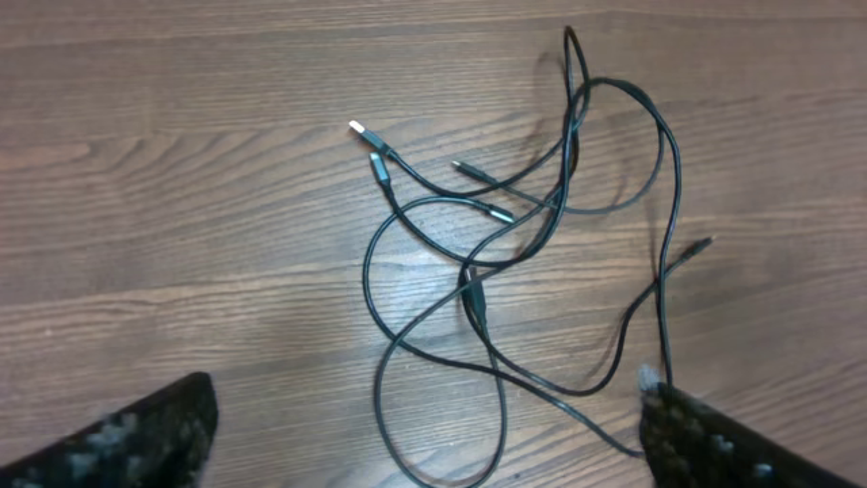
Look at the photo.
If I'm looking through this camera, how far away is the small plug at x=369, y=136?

roughly 0.383 metres

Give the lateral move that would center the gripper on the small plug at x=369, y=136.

left 0.057 metres

